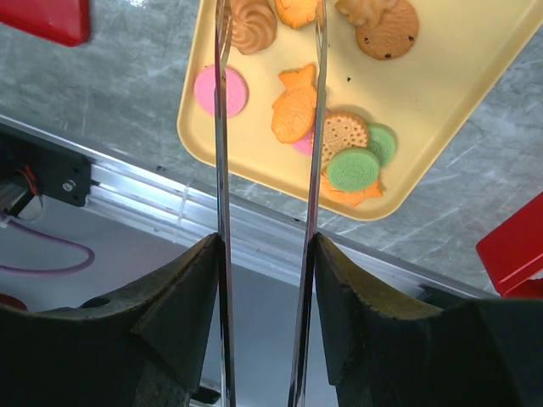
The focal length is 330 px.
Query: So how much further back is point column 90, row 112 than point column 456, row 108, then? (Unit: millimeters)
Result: 49
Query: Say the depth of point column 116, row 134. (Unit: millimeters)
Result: 327
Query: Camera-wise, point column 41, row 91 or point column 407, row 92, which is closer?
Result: point column 407, row 92
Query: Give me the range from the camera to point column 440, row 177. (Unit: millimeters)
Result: 311
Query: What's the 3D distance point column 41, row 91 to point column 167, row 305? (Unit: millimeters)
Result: 325
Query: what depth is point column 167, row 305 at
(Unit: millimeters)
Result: 82
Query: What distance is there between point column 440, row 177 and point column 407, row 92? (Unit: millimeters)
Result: 92
